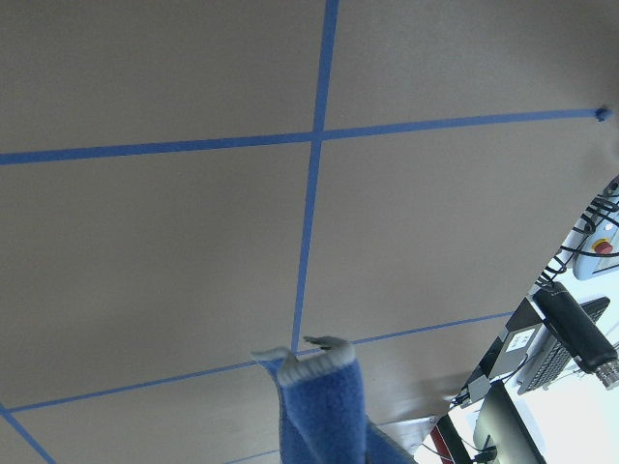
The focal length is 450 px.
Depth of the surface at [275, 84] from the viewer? 36.6 cm, roughly.
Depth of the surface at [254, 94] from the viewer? 36.7 cm, roughly.
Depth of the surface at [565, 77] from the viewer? 44.2 cm, roughly.
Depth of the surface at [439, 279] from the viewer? 64.8 cm, roughly.
